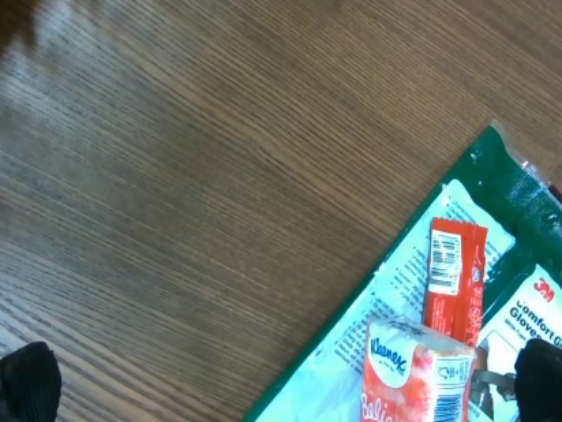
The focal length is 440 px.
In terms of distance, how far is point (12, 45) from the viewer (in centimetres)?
21.2

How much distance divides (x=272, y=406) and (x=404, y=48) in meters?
0.207

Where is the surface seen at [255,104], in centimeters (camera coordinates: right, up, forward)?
(-1.3, 5.6, 23.3)

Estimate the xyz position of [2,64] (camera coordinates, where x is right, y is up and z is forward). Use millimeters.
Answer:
(-132, 69, 211)

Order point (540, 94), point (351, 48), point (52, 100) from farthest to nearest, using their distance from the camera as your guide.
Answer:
point (540, 94), point (351, 48), point (52, 100)

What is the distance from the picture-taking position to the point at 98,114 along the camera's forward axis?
0.719ft

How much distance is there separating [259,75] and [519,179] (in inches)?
6.42

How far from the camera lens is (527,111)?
264mm

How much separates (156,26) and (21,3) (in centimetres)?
6.3

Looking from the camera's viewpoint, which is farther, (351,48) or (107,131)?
(351,48)

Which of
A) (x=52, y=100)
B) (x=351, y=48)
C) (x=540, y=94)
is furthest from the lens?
(x=540, y=94)

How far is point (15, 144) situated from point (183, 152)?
3.09 inches

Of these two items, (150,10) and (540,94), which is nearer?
(150,10)

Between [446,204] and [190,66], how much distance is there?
157 mm

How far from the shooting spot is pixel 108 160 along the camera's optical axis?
0.221m

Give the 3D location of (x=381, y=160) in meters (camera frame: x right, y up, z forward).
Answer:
(0.056, 0.028, 0.247)

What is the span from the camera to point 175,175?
226 millimetres

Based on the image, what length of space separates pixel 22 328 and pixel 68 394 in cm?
4.0

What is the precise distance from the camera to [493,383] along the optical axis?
24.7cm

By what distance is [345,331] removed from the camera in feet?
0.763

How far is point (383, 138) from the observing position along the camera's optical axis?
0.811 ft

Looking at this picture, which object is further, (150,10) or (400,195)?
(400,195)

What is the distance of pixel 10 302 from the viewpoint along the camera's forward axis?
0.215 metres
